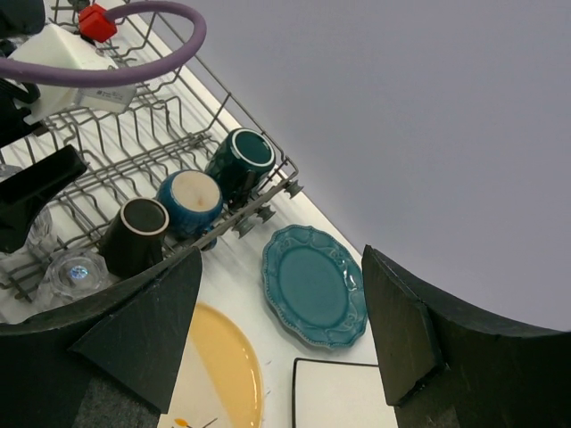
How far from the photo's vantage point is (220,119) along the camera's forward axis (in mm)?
656

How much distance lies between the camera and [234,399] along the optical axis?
0.40m

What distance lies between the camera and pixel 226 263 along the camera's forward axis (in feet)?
1.64

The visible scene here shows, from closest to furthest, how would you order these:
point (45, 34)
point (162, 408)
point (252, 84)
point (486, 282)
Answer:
1. point (162, 408)
2. point (45, 34)
3. point (486, 282)
4. point (252, 84)

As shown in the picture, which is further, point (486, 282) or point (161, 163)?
point (486, 282)

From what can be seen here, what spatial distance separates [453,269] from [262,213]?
0.34 m

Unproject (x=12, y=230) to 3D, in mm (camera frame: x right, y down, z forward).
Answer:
(-215, 14, 266)

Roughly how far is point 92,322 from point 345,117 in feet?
1.79

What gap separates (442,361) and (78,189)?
0.47m

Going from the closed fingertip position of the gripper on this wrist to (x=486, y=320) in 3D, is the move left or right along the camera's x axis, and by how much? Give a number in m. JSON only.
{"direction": "right", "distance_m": 0.046}

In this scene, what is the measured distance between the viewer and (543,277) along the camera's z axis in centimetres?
52.6

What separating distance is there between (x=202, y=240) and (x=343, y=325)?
0.888 ft

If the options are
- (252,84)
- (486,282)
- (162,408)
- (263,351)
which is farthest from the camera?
(252,84)

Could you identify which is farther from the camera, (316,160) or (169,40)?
(169,40)

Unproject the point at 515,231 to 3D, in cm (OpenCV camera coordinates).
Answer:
(33.1, 2.9, 51.7)

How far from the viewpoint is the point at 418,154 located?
0.54m

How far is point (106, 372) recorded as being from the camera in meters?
0.08

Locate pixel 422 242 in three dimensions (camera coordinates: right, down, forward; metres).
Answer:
(0.224, 0.053, 0.605)

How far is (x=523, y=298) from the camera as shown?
556 mm

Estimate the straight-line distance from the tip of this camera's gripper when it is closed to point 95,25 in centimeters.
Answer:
22.3

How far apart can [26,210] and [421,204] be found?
51.6cm

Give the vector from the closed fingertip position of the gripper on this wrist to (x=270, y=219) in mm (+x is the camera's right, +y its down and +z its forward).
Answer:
(-32, -6, 445)

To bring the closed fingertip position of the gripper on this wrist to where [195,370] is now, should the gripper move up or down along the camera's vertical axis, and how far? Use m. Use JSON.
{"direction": "down", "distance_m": 0.160}

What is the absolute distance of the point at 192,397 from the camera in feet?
1.24

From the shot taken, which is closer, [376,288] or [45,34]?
[376,288]

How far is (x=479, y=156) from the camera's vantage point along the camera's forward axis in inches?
19.55

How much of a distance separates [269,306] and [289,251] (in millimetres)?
100
